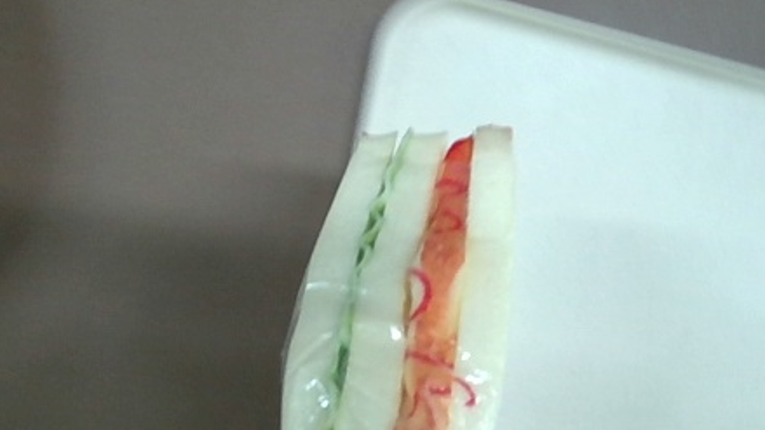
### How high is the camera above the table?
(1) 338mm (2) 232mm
1

